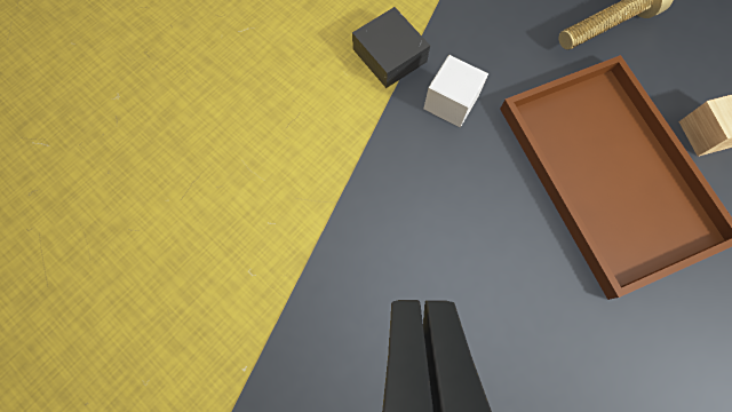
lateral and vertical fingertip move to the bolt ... 17.3 cm to the right and 1.0 cm up
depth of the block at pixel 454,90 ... 32.2 cm
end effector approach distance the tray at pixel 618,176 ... 22.9 cm
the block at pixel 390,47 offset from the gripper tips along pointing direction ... 28.9 cm
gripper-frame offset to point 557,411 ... 10.8 cm to the right, 19.2 cm down and 11.1 cm forward
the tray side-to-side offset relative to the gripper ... 16.9 cm to the right
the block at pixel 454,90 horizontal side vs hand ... right
